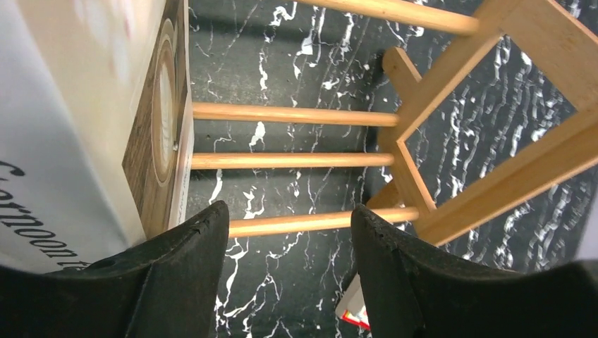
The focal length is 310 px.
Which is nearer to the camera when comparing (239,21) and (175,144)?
(175,144)

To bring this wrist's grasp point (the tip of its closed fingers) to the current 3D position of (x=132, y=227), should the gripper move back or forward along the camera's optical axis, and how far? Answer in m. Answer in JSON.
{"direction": "back", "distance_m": 0.050}

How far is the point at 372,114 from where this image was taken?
33.0cm

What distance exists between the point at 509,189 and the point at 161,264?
253 mm

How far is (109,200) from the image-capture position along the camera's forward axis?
79mm

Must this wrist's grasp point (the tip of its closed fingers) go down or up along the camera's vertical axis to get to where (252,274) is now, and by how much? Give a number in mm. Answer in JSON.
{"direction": "down", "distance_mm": 105}

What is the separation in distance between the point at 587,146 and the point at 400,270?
192 millimetres

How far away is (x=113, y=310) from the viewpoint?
5.4 centimetres

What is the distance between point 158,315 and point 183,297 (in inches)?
0.65

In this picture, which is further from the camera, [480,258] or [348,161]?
[480,258]

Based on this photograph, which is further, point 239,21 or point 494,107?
point 494,107

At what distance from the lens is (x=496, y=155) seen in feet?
1.571

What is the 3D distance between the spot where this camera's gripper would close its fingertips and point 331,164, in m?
0.181

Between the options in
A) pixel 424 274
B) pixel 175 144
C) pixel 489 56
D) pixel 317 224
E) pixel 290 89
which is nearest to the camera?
pixel 424 274

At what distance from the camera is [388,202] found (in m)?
0.363

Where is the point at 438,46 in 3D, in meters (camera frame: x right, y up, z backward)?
(0.191, 0.166, -0.397)

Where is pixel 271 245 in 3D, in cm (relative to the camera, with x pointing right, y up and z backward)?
(-2.7, -8.8, -36.4)

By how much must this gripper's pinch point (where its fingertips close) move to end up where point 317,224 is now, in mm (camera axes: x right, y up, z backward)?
(24, -29, -124)

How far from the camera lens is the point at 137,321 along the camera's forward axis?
0.062 meters

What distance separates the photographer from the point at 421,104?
316 mm

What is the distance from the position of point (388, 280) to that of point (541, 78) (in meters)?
0.569

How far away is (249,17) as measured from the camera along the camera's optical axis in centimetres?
30.6

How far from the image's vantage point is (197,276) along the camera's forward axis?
99 mm

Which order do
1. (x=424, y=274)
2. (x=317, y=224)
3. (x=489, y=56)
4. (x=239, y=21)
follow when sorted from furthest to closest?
(x=489, y=56), (x=239, y=21), (x=317, y=224), (x=424, y=274)

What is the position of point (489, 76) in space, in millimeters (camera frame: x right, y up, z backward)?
(285, 140, -440)

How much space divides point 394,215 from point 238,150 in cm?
17.6

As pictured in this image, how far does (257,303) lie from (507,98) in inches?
18.59
